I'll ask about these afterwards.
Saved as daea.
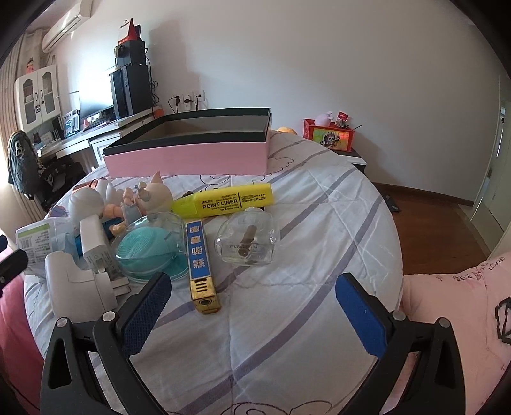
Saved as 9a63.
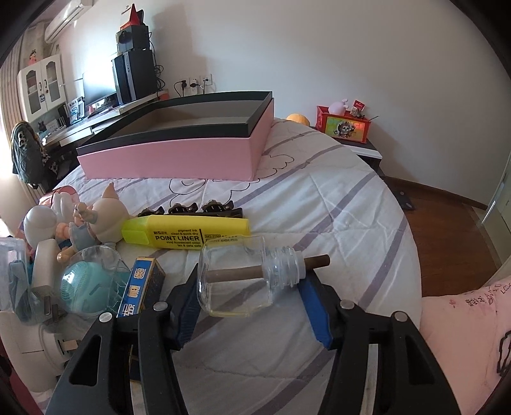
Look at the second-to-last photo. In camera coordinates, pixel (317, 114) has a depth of 1228 millimetres.
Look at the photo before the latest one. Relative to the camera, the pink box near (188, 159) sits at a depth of 252 millimetres.
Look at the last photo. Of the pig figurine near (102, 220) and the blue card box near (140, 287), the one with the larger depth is the pig figurine.
